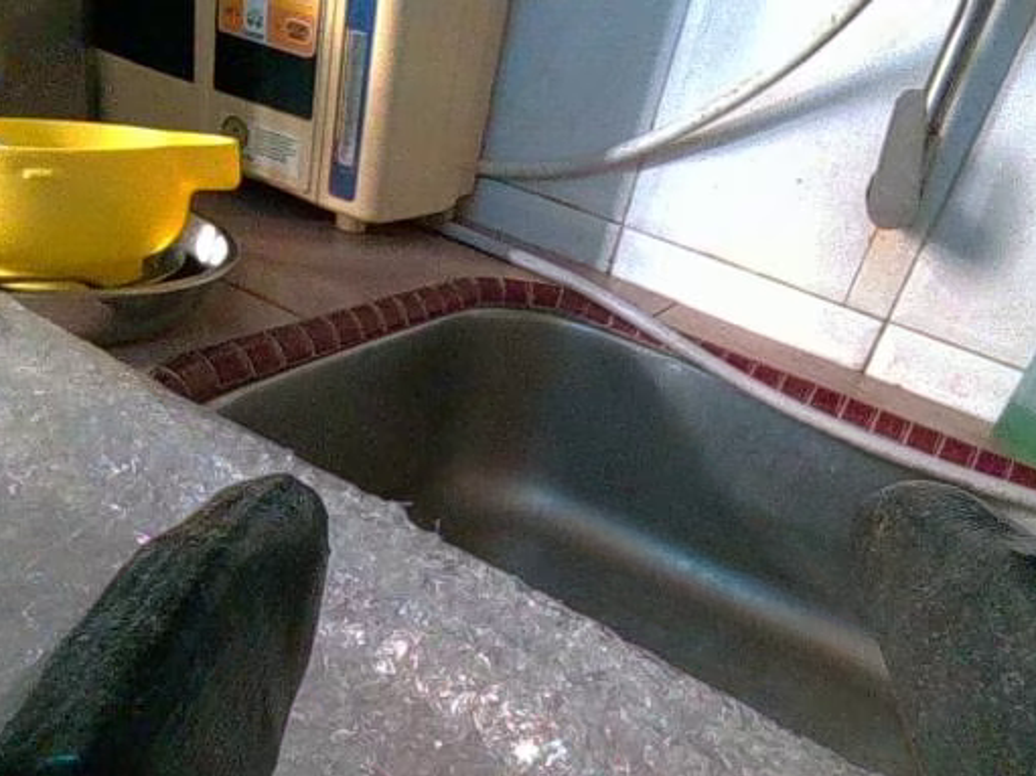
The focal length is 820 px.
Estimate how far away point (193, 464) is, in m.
0.197
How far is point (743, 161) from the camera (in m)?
0.524
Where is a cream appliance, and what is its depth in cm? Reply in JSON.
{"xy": [351, 102], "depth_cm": 44.6}
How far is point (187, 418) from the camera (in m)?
0.210
